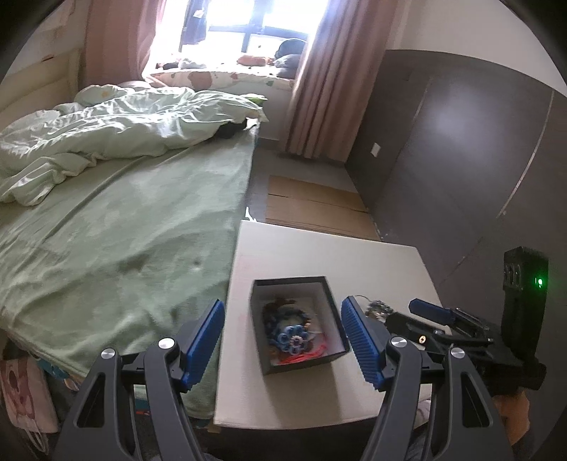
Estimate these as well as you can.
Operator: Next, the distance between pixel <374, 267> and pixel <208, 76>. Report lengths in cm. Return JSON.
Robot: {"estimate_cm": 179.6}
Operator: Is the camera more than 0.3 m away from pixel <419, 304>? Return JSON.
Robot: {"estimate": false}
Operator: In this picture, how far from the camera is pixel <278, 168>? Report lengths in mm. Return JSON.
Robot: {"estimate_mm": 1585}
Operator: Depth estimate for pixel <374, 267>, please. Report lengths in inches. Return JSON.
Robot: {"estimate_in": 16.9}
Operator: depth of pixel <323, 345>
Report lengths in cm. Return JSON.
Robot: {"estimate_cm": 27.9}
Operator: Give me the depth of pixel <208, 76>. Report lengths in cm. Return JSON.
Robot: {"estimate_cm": 127.8}
